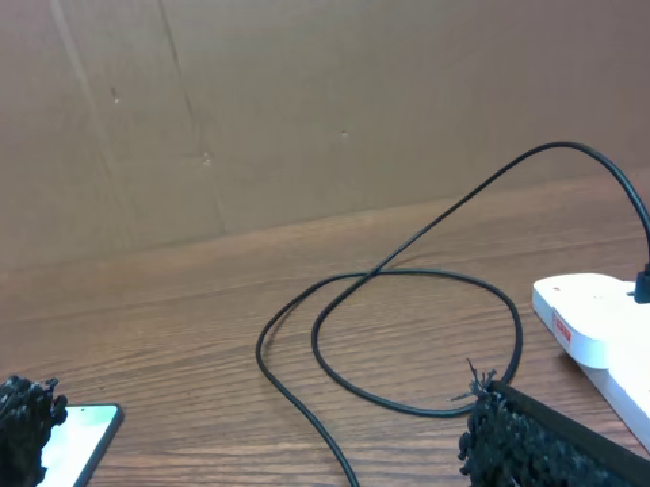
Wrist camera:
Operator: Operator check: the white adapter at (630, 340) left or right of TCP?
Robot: right
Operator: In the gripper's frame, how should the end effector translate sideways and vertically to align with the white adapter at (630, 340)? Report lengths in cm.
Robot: right 21.4 centimetres and down 8.8 centimetres
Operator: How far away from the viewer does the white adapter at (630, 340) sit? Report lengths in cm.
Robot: 25.5 centimetres
